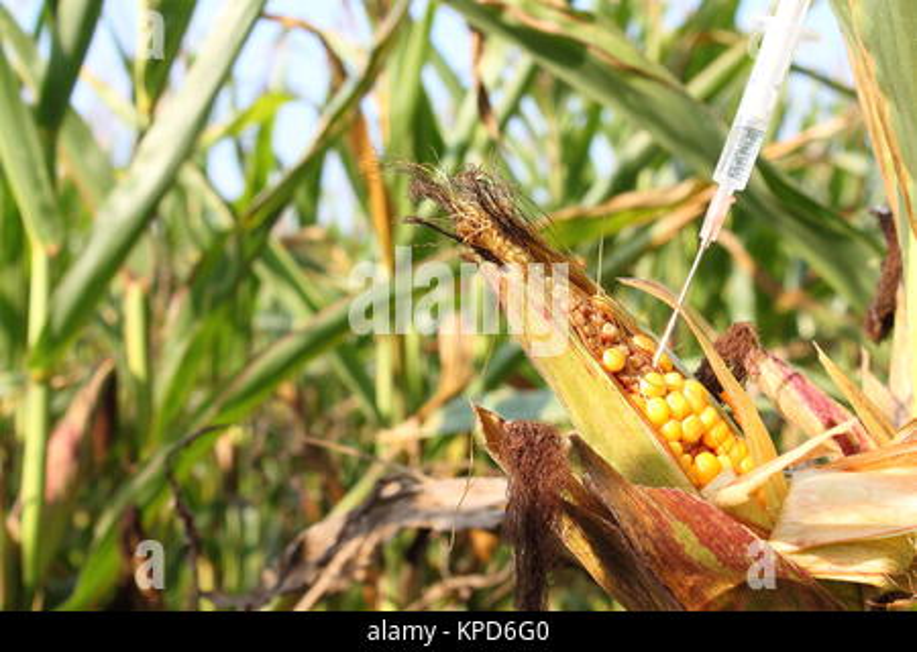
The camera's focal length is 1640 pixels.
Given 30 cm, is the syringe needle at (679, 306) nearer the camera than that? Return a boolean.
False
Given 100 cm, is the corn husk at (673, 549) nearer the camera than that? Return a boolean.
True
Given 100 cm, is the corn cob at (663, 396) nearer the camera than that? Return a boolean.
True
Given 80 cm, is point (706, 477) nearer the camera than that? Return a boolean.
True
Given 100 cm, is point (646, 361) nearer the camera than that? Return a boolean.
True
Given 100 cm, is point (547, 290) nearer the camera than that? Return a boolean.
True
